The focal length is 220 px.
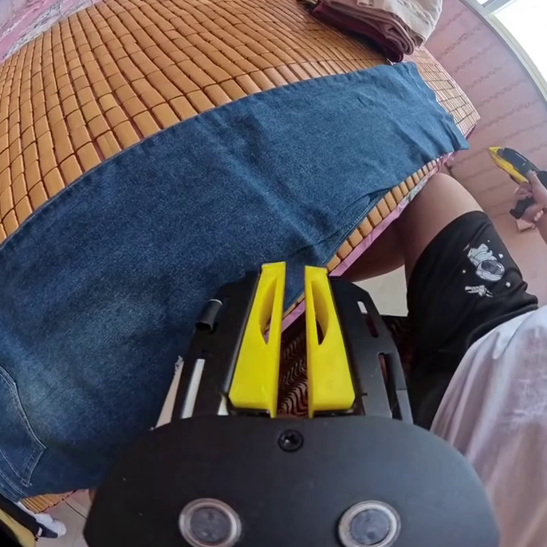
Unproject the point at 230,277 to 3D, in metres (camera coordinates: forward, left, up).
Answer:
(0.198, 0.039, -0.003)

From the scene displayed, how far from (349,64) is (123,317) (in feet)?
1.807

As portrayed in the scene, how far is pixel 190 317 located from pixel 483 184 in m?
1.931

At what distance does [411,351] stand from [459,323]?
92 mm

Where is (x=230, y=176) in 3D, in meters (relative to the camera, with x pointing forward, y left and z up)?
(0.208, 0.044, 0.095)

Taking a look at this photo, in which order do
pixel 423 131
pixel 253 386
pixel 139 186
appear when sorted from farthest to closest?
pixel 423 131 > pixel 139 186 > pixel 253 386

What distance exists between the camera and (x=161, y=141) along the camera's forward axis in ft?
0.633

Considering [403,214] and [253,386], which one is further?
[403,214]

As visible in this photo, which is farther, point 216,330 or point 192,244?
point 192,244

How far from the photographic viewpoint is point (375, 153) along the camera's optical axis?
0.271 metres

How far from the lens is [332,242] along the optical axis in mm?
235

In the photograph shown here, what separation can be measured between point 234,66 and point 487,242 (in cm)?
46.5

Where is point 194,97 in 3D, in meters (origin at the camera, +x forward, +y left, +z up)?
(0.220, 0.106, 0.216)

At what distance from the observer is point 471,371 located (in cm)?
15.4

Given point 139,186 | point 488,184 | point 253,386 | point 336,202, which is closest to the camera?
point 253,386

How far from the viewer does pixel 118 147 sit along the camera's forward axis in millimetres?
190

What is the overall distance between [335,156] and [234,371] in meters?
0.266

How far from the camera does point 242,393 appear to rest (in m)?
0.064

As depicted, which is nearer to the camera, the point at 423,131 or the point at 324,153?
the point at 324,153

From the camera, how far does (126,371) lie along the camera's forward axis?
0.160 m

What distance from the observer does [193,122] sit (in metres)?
0.205

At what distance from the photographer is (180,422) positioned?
5.1 cm

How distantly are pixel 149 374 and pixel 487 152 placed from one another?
73.18 inches
